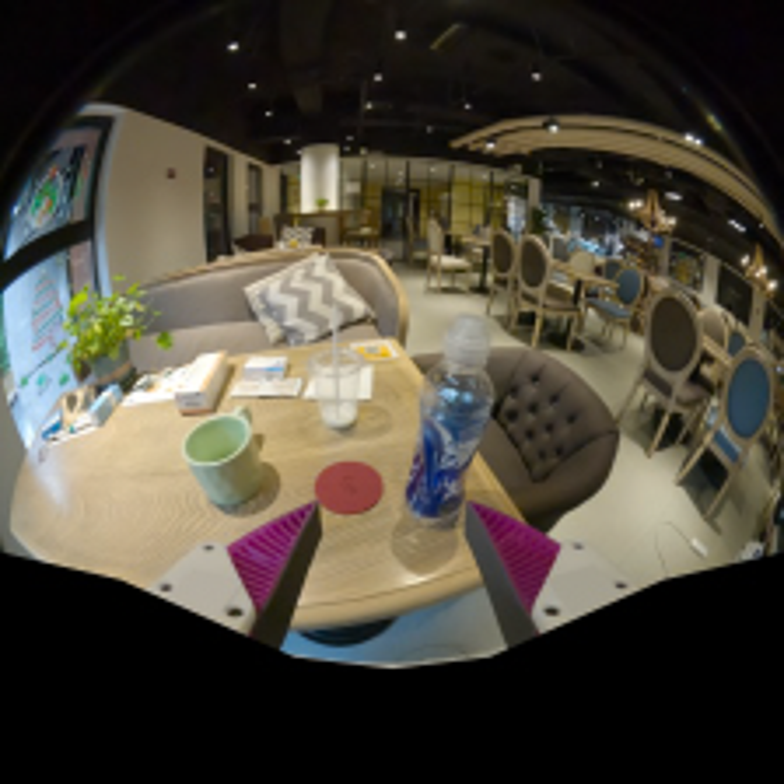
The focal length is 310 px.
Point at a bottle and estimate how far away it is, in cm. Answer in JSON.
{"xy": [456, 400], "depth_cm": 25.2}
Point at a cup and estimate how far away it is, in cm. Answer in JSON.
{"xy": [222, 470], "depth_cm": 30.8}
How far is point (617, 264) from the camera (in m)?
2.868
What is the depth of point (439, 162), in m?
5.083
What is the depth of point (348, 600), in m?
0.256
